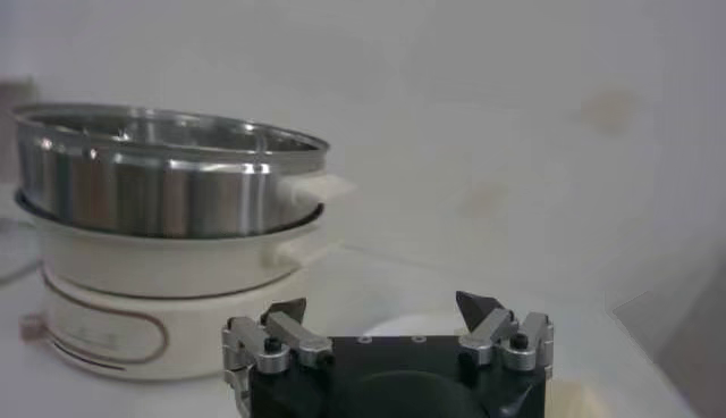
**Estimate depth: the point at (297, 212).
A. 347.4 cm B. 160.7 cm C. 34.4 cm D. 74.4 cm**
C. 34.4 cm

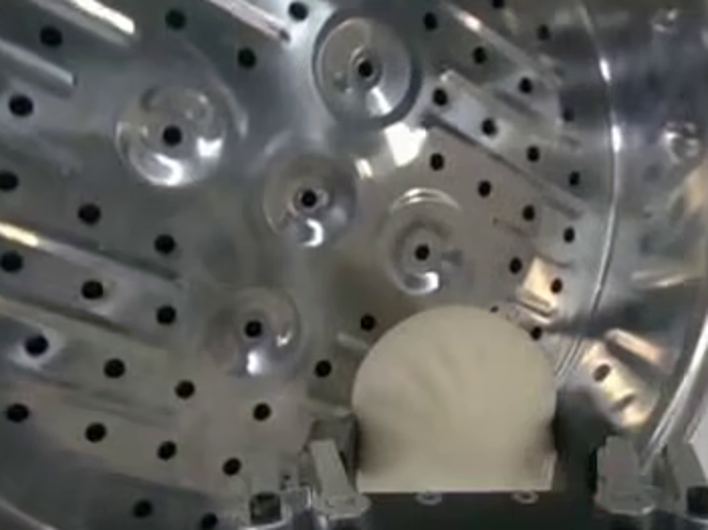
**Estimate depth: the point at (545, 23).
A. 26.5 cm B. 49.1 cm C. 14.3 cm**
A. 26.5 cm

